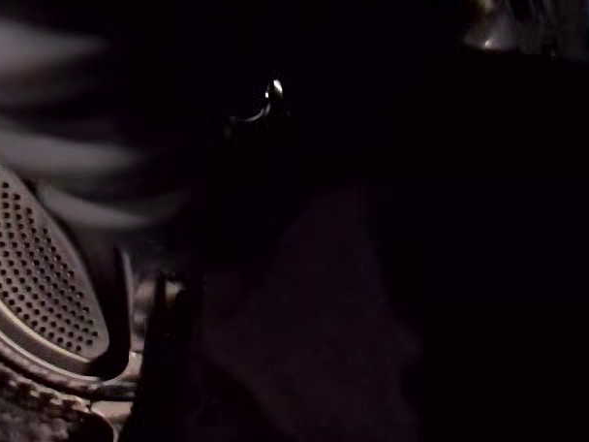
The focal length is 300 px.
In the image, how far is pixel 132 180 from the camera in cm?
7.4

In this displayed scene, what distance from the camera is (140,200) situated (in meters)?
0.079

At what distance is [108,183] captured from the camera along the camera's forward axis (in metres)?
0.073

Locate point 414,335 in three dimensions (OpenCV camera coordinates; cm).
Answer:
(2.7, 2.6, 6.8)

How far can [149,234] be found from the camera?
86mm

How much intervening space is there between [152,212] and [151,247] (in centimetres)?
1.2

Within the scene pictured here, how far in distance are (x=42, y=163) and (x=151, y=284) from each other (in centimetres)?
3.9

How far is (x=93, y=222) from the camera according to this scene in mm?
82

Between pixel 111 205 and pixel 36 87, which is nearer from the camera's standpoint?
pixel 36 87

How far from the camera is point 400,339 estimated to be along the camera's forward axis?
0.225ft

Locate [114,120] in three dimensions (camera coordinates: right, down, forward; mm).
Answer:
(-37, -21, 65)

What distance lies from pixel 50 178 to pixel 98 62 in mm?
33

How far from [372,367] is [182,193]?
6.5 cm

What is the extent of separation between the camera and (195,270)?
0.290 feet

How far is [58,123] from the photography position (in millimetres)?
62

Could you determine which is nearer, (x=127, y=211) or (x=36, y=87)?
(x=36, y=87)

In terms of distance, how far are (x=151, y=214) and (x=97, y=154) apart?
0.79 inches

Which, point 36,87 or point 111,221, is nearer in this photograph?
point 36,87

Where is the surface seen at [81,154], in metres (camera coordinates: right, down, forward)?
(-0.046, -0.014, 0.067)

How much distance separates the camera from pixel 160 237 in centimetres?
8.7

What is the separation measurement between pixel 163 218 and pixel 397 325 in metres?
0.067
